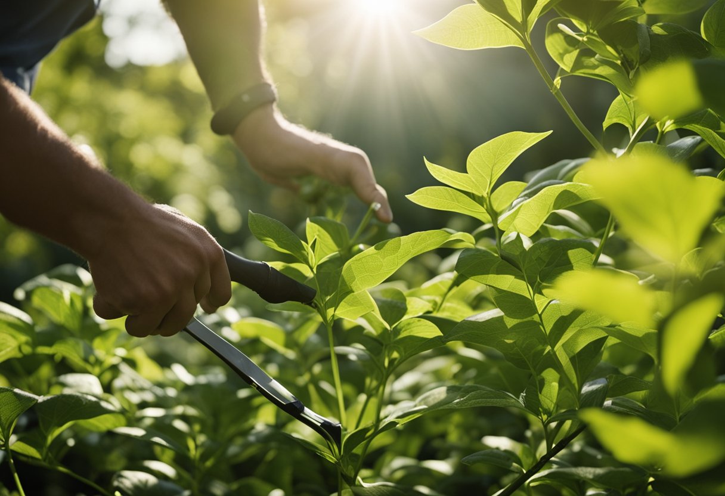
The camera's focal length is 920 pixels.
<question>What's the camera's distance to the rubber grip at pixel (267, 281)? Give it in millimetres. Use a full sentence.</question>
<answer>Measured from the camera, the rubber grip at pixel (267, 281) is 853 millimetres away.</answer>
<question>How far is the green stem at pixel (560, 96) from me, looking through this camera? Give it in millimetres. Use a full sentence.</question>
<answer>From where the picture was taken, the green stem at pixel (560, 96) is about 797 millimetres away.</answer>
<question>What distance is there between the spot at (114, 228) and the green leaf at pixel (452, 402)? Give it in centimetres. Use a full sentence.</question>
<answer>The vector from the spot at (114, 228) to the green leaf at pixel (452, 402) has a length of 32.7 centimetres.</answer>
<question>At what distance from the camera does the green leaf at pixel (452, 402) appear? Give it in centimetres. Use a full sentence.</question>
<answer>The camera sees the green leaf at pixel (452, 402) at a depth of 75.9 centimetres.</answer>
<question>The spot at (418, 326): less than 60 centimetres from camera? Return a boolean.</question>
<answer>false</answer>
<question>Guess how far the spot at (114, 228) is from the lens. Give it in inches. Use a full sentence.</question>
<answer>Relative to the camera, the spot at (114, 228) sits at a depth of 31.7 inches.</answer>
